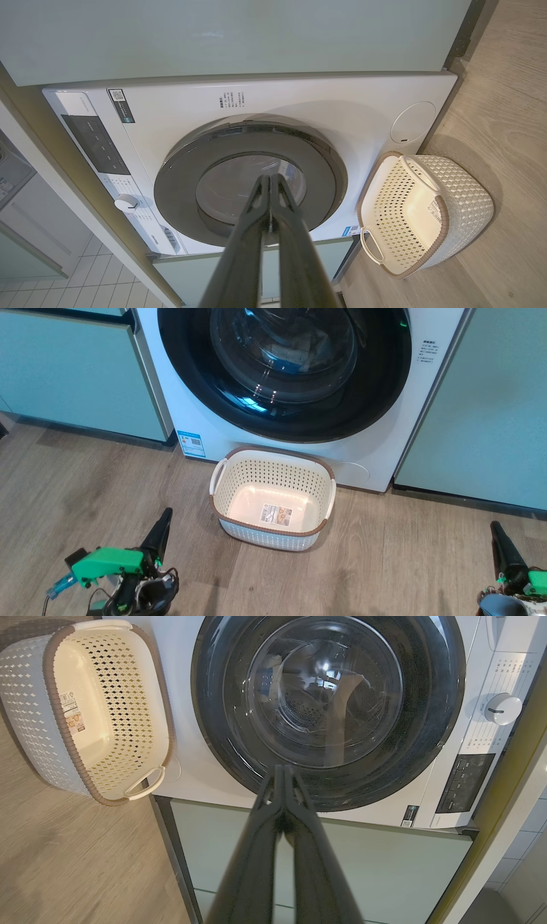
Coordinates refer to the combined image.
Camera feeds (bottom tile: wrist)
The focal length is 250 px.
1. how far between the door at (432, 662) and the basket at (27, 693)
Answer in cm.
~58.4 centimetres
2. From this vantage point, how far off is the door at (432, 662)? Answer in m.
~0.380 metres
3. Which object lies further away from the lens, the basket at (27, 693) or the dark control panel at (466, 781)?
the dark control panel
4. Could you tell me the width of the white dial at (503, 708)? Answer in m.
~0.055 metres
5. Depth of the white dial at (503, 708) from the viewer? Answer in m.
~0.404 metres
